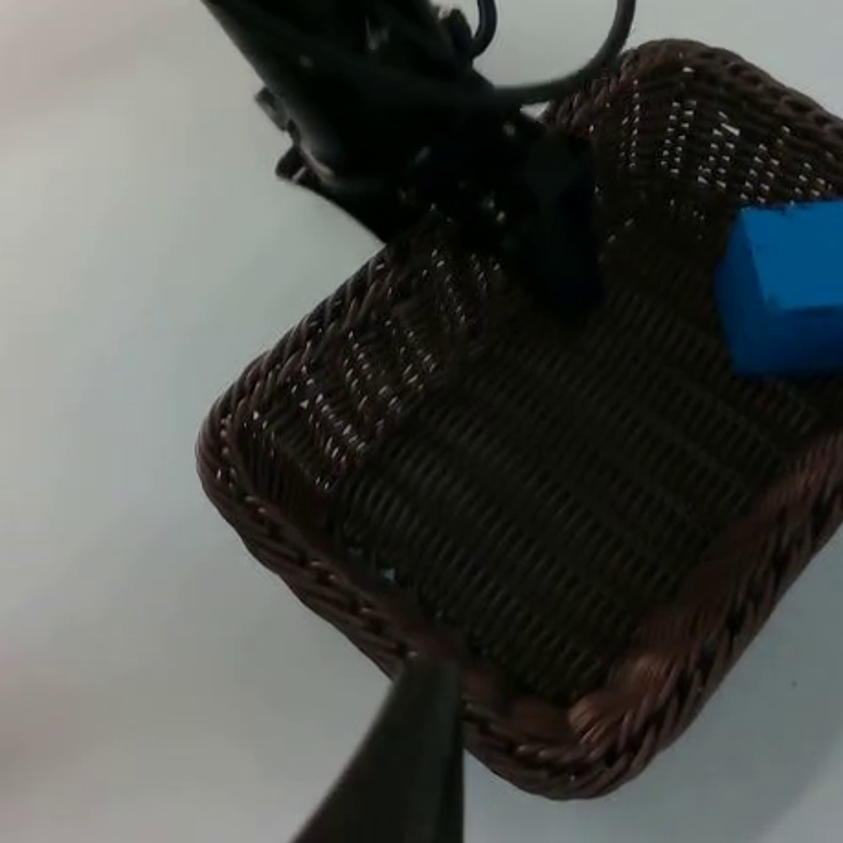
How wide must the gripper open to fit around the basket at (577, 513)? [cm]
Around 18.3 cm across.
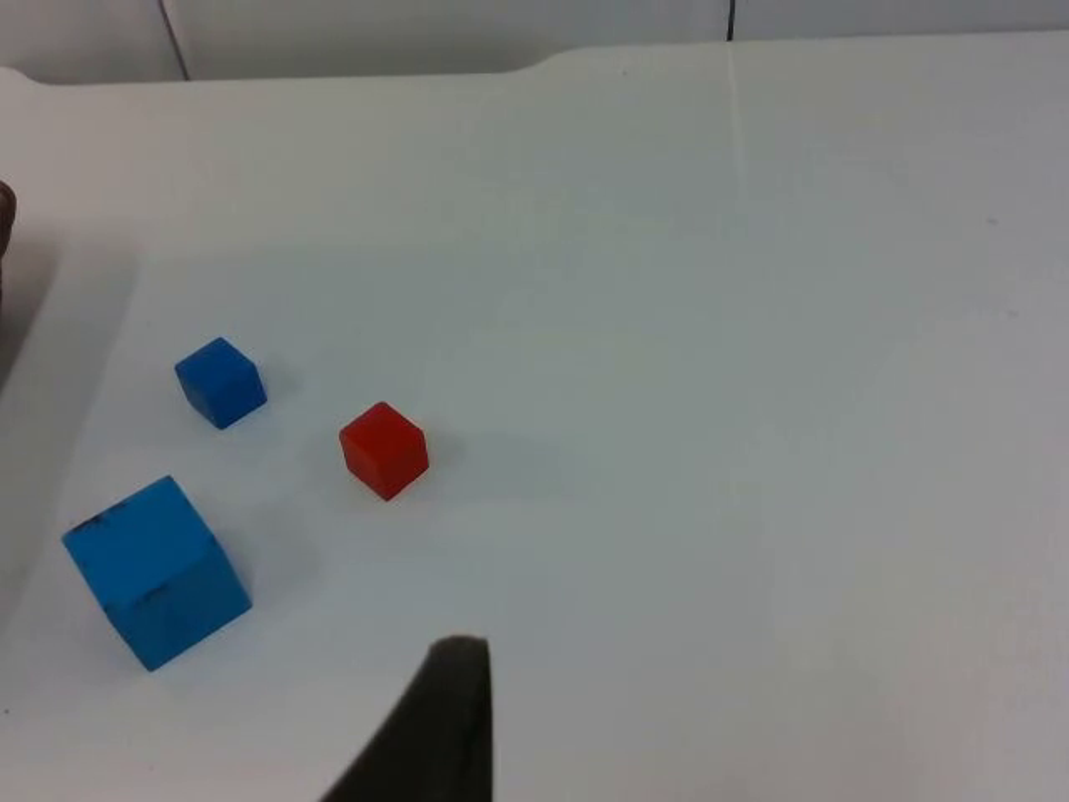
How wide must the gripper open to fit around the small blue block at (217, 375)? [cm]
Around 3.7 cm across.
